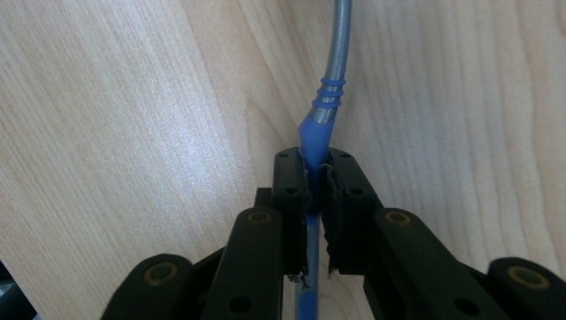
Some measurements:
3D dist the wooden table at (135,134) to the spot at (16,154) - 5 centimeters
camera range to the wooden table at (135,134) - 12 centimeters
the spot at (426,108) observed depth - 12 centimeters
3D dist the spot at (493,124) to the spot at (236,15) - 12 centimeters
distance camera to the spot at (118,284) - 13 centimeters
the spot at (16,154) depth - 12 centimeters
the spot at (493,124) distance from viewpoint - 12 centimeters
the spot at (506,174) rearward offset from the spot at (236,15) - 2 centimeters
